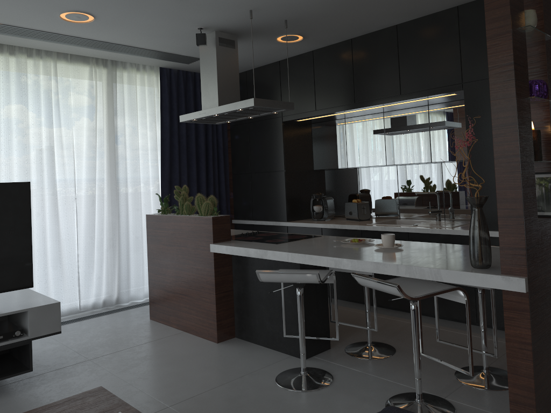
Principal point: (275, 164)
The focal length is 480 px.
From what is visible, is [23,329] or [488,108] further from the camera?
[488,108]

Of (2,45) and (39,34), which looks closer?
(39,34)

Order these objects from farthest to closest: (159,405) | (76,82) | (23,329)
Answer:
1. (76,82)
2. (23,329)
3. (159,405)

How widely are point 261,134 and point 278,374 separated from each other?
3.02m

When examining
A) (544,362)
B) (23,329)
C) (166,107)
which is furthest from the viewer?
(166,107)

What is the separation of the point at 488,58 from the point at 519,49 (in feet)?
0.45

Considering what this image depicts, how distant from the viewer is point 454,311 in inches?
151

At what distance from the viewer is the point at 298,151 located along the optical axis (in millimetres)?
5410

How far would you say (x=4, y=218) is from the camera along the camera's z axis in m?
3.06

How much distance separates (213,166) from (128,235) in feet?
4.34

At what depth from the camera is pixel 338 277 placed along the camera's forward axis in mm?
4710

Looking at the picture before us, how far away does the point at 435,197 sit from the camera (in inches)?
184

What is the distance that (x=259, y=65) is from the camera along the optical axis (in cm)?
546

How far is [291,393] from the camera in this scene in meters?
2.71

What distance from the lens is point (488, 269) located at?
2226 millimetres

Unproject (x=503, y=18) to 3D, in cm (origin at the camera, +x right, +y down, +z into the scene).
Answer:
(100, -64, 209)

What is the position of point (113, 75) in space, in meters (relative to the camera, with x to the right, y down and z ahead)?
(-1.70, -0.93, 5.00)

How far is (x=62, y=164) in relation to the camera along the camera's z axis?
4599mm

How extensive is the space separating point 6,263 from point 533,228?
304 cm

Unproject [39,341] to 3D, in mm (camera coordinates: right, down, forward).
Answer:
(-1927, 1448, 3883)

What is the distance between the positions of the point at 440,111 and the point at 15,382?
397 cm

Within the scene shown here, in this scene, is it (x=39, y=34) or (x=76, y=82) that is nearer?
(x=39, y=34)

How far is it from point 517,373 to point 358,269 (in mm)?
880
